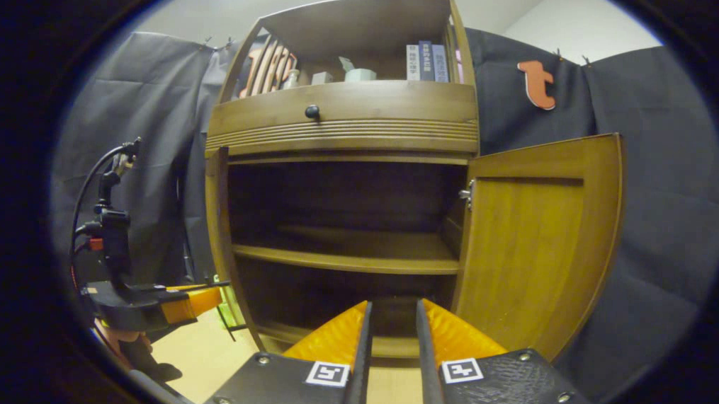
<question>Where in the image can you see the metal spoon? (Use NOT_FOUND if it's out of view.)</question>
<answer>NOT_FOUND</answer>
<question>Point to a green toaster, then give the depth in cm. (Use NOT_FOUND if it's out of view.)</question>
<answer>NOT_FOUND</answer>
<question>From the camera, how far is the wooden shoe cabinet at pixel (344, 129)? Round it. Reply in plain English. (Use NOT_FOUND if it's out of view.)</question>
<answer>Approximately 35 cm.</answer>
